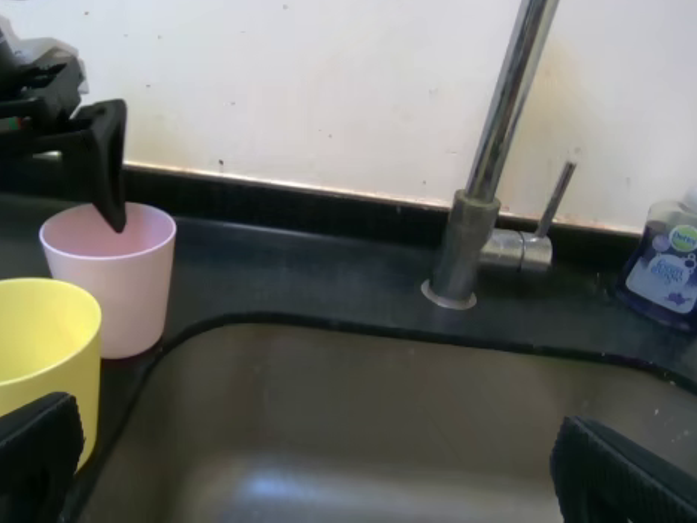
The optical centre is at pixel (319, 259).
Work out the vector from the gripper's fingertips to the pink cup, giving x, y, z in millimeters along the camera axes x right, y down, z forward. [-106, -27, 157]
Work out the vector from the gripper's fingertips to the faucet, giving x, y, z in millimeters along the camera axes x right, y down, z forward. [116, -41, 255]
